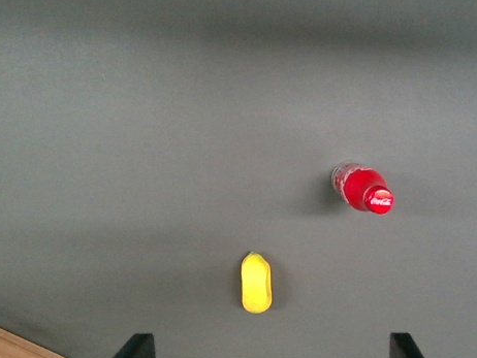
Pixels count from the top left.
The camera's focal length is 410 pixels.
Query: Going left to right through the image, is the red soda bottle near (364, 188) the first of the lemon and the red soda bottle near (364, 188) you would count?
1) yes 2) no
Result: 2) no
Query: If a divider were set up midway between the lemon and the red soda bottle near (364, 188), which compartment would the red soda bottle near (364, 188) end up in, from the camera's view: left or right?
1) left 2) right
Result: 2) right
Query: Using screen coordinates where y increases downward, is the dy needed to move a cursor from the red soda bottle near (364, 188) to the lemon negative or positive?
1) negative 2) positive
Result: 2) positive
